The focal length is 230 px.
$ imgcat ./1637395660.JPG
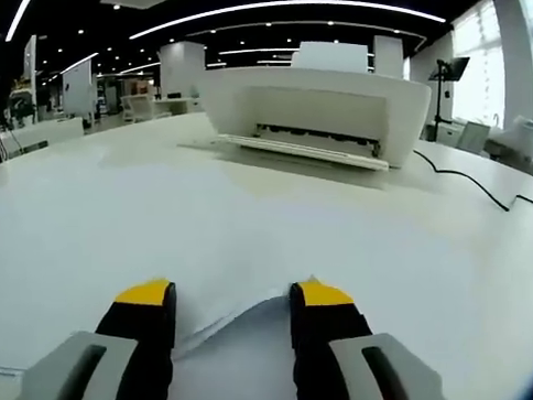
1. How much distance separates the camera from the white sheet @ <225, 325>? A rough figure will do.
From the lens, the white sheet @ <225, 325> is about 4 in away.
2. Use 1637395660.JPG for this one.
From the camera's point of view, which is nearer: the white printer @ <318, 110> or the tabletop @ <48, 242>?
Comparing how far the white printer @ <318, 110> and the tabletop @ <48, 242> are from the camera, the nearer is the tabletop.
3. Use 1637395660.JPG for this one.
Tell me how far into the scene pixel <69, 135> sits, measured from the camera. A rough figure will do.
The camera depth at pixel <69, 135> is 54 in.
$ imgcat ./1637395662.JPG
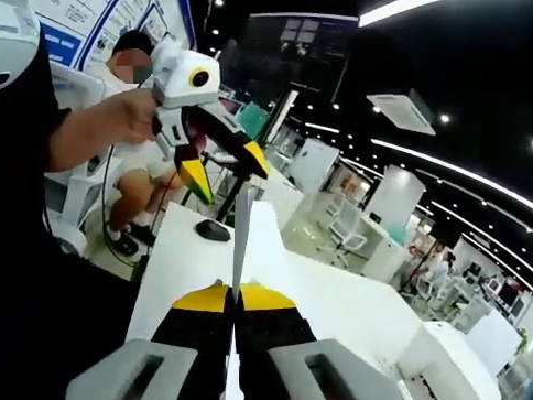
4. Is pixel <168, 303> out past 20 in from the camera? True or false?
False.
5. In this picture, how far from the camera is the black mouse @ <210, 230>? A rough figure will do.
The range from the camera to the black mouse @ <210, 230> is 23 in.
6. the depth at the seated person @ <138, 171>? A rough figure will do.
The range from the camera to the seated person @ <138, 171> is 42 in.
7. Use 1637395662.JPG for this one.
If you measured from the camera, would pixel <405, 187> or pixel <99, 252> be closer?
Measured from the camera, the closer of pixel <405, 187> and pixel <99, 252> is pixel <99, 252>.
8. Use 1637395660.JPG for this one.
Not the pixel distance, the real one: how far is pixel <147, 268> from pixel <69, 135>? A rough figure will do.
Pixel <69, 135> lies at a distance from pixel <147, 268> of about 83 in.
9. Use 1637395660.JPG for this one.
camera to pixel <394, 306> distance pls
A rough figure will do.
Judging by eye, pixel <394, 306> is 4 in from the camera.
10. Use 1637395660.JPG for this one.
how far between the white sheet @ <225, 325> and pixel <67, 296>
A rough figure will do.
Taking depth into account, the white sheet @ <225, 325> and pixel <67, 296> are 4 in apart.
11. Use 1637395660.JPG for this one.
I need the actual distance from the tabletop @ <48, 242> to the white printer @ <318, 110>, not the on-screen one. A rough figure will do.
In the real scene, the tabletop @ <48, 242> and the white printer @ <318, 110> are separated by 16 in, point to point.
